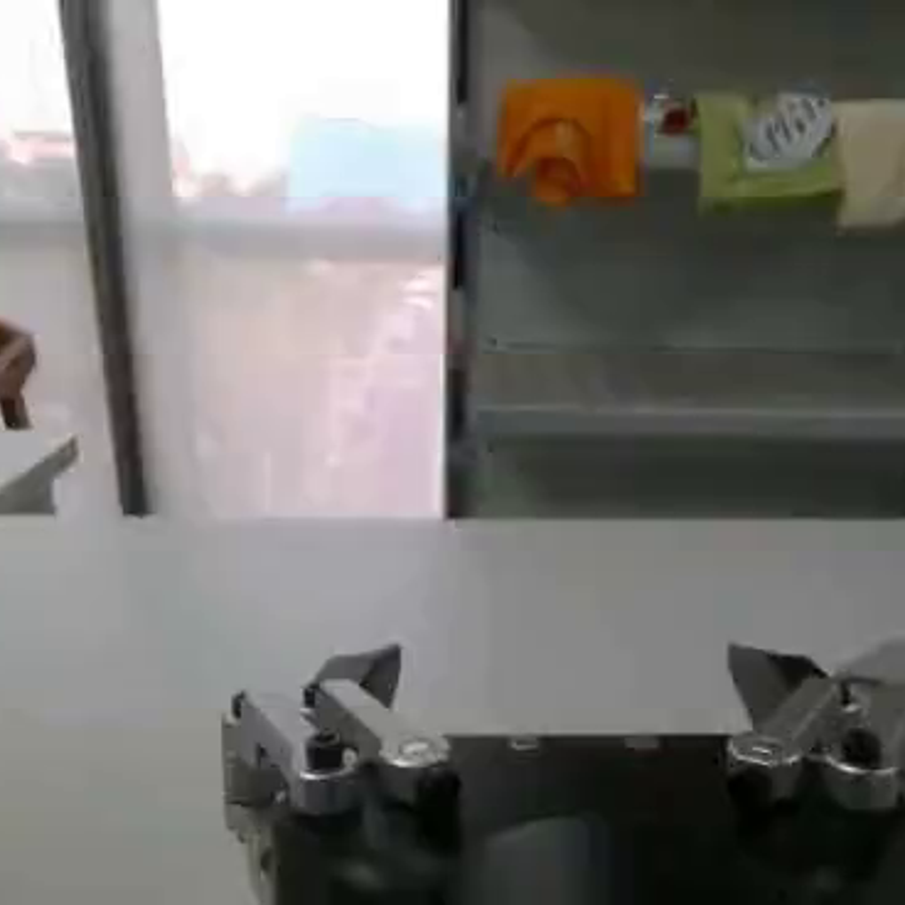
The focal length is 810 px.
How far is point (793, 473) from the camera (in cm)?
157.9
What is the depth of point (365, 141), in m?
1.56
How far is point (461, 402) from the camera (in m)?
1.03
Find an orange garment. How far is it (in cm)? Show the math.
Position in the image: (569, 116)
Opposite edges: (497, 141), (638, 141)
Size in pixels = 638 - 497 = 141 px
Real size ~ 18.0 cm
Depth = focal length * real size / size in pixels = 810 * 18.0 / 141 = 103.4 cm
